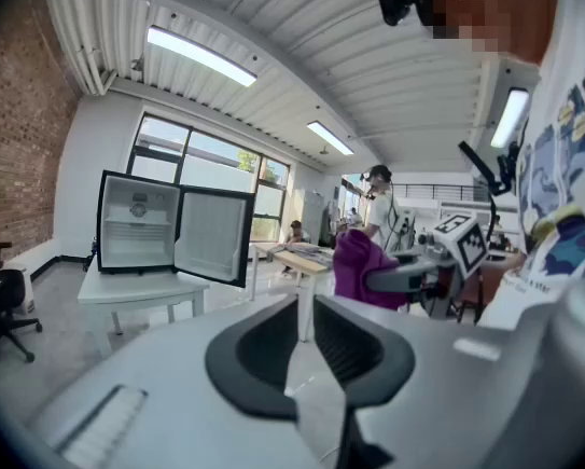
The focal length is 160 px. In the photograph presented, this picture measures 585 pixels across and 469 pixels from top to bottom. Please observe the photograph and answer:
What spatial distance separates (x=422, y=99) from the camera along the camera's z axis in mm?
1267

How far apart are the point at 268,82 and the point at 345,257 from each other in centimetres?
245.0

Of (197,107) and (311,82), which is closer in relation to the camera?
(311,82)

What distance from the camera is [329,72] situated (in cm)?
129.1

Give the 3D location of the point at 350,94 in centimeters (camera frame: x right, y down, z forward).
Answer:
(74.2, -181.5, 158.7)

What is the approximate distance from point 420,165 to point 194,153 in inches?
186.16

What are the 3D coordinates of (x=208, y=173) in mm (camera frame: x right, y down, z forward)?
(-1695, -1196, 2924)

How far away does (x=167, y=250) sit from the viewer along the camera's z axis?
2.819 feet

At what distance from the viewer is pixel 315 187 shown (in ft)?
14.472

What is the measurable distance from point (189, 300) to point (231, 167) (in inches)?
125.59

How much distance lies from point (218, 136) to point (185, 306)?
3.068 m

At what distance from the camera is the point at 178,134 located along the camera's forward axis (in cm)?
230.9

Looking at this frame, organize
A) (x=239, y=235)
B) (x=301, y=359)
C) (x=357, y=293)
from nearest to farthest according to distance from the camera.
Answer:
(x=357, y=293)
(x=239, y=235)
(x=301, y=359)

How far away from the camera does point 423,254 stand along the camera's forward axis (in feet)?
0.678

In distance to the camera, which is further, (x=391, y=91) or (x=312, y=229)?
(x=312, y=229)

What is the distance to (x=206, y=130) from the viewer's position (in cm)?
260.8

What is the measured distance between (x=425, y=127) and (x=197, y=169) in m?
4.034

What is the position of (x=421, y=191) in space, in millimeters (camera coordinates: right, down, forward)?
(2932, -930, 2974)

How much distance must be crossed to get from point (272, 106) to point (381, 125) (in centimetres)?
183.1

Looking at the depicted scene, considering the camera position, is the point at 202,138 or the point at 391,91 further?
the point at 202,138

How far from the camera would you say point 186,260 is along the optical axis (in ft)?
2.436

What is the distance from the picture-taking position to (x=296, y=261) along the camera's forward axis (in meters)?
1.488

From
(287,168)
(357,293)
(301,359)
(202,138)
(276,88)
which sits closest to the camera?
(357,293)
